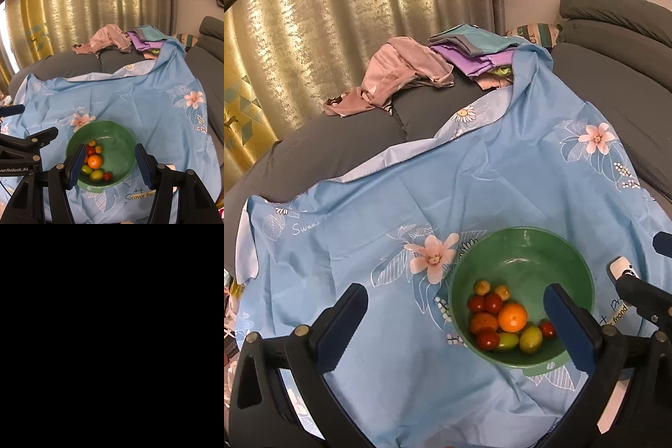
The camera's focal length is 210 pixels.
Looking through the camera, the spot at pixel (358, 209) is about 50.7 cm away.
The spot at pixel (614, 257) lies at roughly 32.7 cm from the camera.
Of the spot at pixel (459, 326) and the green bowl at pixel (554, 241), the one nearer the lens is the spot at pixel (459, 326).
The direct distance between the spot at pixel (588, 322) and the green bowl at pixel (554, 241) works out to 25.5 cm.
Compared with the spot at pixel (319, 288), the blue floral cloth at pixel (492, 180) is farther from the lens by 13.3 cm.
